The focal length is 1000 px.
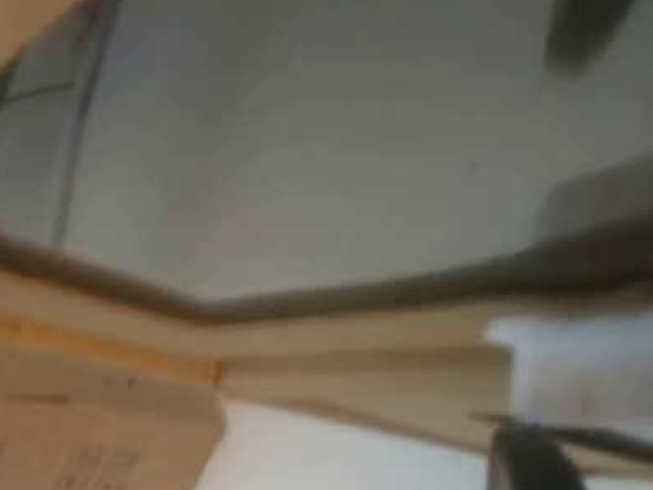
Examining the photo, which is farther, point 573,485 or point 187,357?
point 187,357

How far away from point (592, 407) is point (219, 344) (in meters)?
0.105

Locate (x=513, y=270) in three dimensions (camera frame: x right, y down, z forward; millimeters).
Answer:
(25, 4, 138)

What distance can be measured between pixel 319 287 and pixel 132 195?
0.136 ft

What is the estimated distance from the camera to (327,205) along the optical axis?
0.428ft

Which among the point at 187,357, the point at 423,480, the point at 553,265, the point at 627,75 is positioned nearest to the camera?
the point at 627,75

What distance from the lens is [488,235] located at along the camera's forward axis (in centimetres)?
13.0

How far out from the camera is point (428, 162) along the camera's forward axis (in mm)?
113

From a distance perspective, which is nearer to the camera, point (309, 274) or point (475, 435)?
point (309, 274)

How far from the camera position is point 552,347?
5.43 inches

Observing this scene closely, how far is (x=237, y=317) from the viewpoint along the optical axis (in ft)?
0.643

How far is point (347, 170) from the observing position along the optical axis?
119 millimetres

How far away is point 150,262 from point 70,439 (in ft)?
1.130

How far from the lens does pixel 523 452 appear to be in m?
0.106

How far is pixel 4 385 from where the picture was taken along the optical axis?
1.516 feet

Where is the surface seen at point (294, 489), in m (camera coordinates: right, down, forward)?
(-0.015, 0.118, 0.478)

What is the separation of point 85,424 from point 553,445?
411 mm

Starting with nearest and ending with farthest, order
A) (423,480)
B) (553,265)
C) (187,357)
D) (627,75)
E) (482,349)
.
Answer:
(627,75), (553,265), (482,349), (187,357), (423,480)

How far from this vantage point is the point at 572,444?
0.886 ft

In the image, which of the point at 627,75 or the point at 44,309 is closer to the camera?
the point at 627,75

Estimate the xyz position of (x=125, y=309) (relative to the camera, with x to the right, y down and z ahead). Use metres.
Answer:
(-0.040, 0.013, 0.196)

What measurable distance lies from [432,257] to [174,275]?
0.176ft
